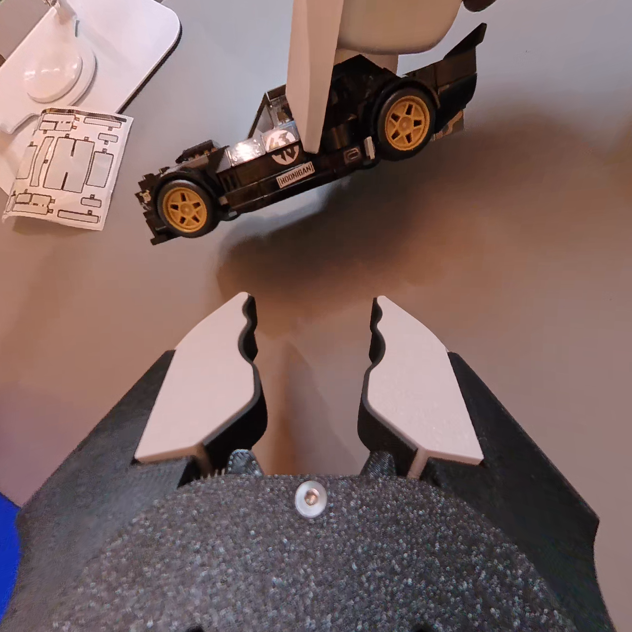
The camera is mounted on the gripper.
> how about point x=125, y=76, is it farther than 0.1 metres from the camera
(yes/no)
Yes
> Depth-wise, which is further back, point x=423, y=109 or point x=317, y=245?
Point x=317, y=245
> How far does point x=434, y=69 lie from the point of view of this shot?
About 0.105 metres
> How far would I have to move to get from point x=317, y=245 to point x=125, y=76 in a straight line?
About 0.251 metres
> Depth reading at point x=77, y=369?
About 0.205 metres
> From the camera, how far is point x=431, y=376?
About 0.081 metres
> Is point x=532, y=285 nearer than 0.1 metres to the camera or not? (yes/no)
No
